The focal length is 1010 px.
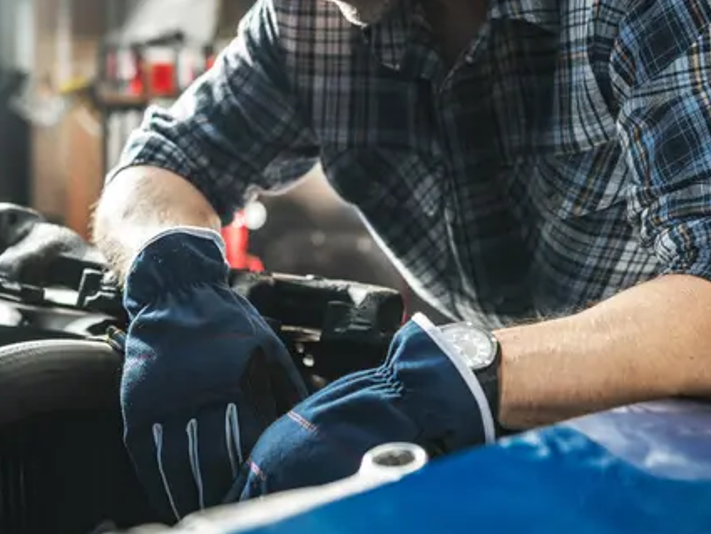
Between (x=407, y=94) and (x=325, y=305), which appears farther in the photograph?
(x=407, y=94)

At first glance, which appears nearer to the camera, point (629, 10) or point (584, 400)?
point (584, 400)

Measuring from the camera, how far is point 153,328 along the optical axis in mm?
780

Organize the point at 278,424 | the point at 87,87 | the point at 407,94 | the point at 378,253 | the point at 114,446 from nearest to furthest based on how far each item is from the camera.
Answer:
the point at 278,424 → the point at 114,446 → the point at 407,94 → the point at 378,253 → the point at 87,87

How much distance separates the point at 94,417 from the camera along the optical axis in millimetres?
850

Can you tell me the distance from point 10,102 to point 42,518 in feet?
14.9

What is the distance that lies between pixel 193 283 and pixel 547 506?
412 millimetres

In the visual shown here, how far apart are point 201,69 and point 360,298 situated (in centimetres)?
364

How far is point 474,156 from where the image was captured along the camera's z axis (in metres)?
1.23

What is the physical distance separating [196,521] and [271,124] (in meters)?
0.95

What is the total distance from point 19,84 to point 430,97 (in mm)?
4238

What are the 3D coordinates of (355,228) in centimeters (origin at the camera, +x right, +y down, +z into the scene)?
(0, -14, 376)

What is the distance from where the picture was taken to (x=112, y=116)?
186 inches

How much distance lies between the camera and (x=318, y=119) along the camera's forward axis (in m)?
1.32

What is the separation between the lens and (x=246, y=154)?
1.37 m

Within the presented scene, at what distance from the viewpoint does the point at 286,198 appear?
12.7 ft

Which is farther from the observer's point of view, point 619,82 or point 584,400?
point 619,82

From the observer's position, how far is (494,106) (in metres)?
1.18

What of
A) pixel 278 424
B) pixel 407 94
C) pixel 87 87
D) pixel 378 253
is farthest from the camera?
pixel 87 87

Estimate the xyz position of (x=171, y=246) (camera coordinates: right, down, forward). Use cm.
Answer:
(-15, -2, 82)

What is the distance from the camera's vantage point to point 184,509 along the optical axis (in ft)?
2.41

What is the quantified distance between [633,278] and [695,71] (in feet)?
1.02

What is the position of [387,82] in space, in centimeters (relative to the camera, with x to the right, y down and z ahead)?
(4, -23, 126)
